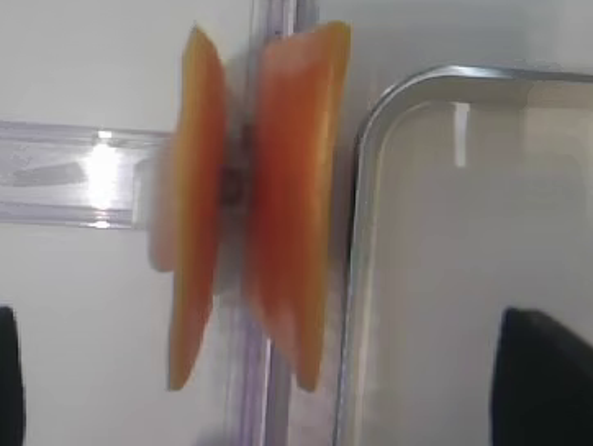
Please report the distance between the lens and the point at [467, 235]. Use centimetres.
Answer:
28.6cm
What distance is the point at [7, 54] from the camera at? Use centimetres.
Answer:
27.0cm
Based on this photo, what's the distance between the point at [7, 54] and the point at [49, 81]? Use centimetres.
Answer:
1.7cm
